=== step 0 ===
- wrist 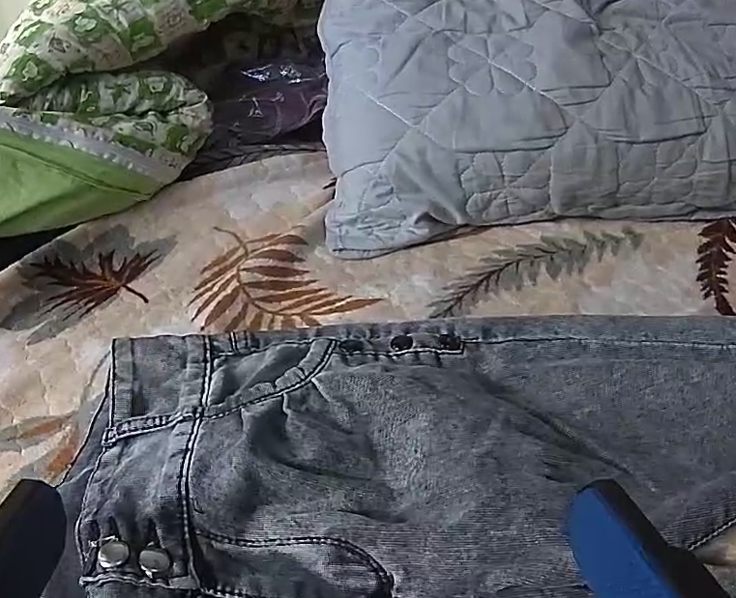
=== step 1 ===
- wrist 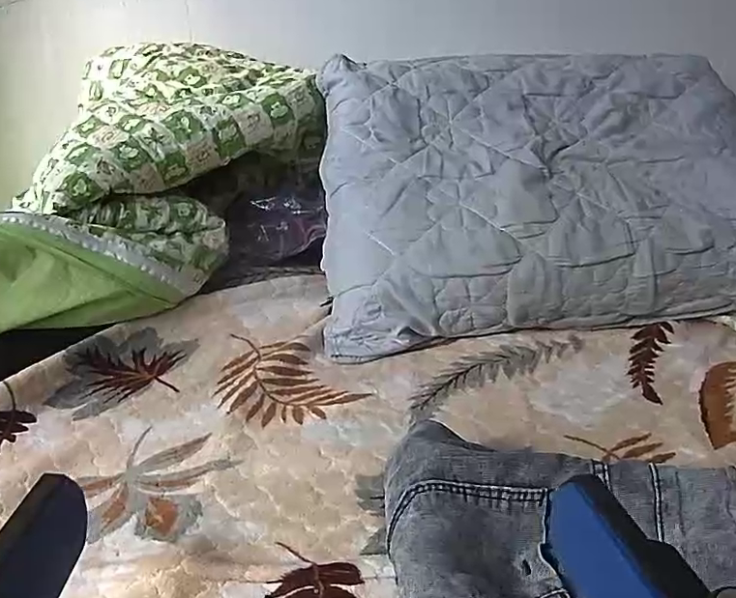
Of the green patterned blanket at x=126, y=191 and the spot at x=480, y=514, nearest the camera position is the spot at x=480, y=514.
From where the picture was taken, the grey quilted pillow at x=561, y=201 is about 0.62m away.
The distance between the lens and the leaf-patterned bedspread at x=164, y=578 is 0.35m.
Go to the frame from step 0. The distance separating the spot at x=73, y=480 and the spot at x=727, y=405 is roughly 0.41m.
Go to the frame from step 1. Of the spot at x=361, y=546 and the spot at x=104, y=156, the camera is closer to the spot at x=361, y=546.
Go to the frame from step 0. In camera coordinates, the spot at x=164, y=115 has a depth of 0.57m.
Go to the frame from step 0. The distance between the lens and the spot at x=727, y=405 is 0.32m.
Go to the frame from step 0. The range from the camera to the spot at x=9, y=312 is 0.46m.
